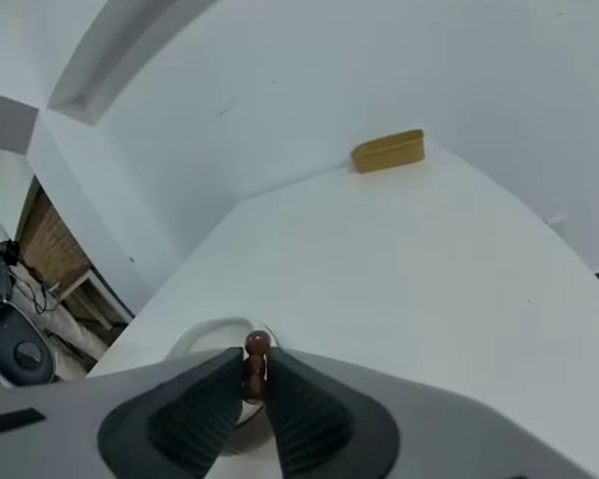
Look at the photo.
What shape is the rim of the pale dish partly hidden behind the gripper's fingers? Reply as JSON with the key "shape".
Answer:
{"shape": "round"}
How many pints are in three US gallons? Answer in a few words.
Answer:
24 pints
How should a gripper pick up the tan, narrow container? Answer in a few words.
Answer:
Gently pinch across its narrow width
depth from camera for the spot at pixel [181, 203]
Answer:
84.4 centimeters
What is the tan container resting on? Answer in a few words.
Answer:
On the white tabletop
